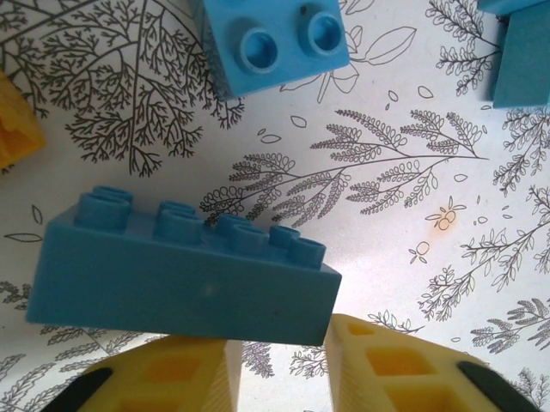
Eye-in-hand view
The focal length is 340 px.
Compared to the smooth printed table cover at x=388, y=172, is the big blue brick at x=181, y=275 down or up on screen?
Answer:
down
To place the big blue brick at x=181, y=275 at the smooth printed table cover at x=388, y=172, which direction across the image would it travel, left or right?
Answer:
right
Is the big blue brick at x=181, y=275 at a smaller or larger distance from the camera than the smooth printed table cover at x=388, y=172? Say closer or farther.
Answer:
closer
